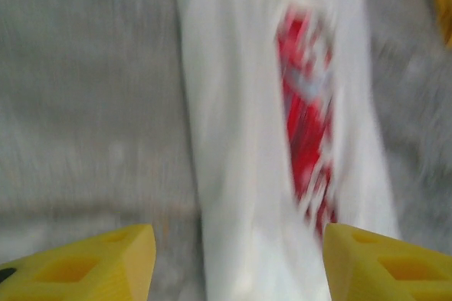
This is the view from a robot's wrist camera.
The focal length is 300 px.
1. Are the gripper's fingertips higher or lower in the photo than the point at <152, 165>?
lower
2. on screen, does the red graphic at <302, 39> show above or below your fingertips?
above
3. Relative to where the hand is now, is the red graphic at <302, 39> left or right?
right
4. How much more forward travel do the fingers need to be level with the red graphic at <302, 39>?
roughly 262 mm
